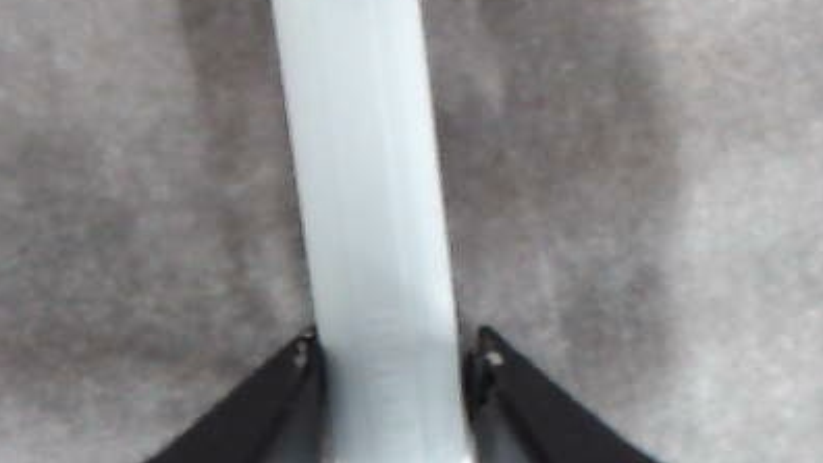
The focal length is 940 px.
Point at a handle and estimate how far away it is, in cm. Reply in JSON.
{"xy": [352, 86], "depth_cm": 11.3}
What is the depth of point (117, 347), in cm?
12.9
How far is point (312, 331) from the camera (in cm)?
12.9
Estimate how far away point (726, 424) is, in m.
0.142
